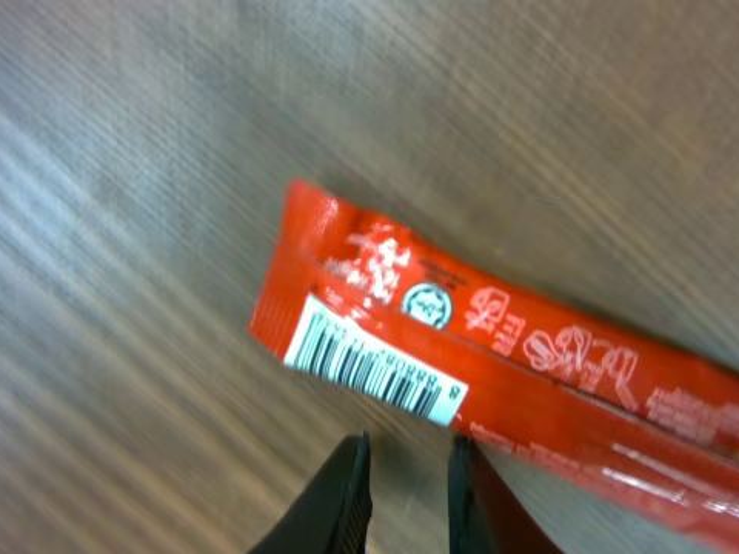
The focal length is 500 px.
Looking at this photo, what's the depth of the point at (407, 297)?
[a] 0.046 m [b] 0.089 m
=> [b] 0.089 m
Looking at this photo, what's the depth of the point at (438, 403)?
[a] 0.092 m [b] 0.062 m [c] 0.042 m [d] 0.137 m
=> [a] 0.092 m
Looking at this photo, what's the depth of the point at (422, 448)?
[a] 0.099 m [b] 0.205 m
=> [a] 0.099 m
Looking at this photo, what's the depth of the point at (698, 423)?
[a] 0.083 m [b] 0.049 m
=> [a] 0.083 m
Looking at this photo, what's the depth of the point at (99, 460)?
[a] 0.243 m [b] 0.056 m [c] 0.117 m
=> [c] 0.117 m
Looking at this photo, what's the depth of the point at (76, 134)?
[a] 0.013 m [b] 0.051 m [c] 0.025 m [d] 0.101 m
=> [d] 0.101 m
